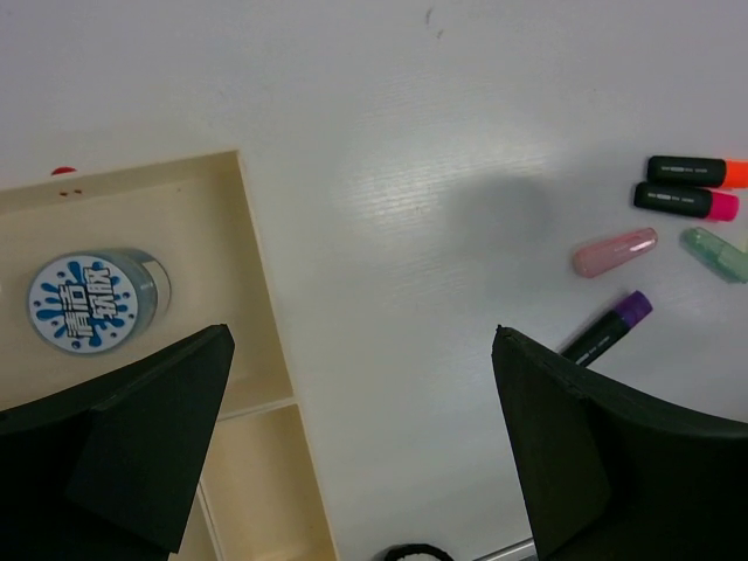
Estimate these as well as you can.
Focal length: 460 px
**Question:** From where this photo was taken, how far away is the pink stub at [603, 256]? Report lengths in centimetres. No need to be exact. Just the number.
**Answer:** 41

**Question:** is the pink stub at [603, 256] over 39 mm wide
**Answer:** nope

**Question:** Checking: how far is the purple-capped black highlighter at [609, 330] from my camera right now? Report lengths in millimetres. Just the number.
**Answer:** 415

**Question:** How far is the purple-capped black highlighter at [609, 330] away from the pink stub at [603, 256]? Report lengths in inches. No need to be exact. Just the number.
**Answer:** 3

